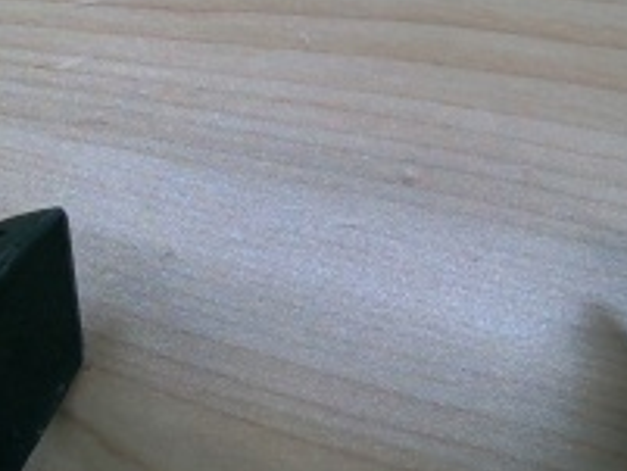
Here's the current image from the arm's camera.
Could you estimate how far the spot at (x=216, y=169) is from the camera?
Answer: 0.114 metres
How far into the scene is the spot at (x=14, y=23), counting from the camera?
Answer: 0.127 metres
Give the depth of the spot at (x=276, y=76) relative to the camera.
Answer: 0.122 metres
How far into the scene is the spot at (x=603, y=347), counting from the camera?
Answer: 0.101 metres
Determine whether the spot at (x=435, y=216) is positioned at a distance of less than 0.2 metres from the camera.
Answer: yes
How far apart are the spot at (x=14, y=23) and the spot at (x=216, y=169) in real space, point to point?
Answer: 0.052 metres
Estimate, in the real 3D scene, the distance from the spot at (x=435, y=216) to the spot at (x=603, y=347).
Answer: 0.032 metres
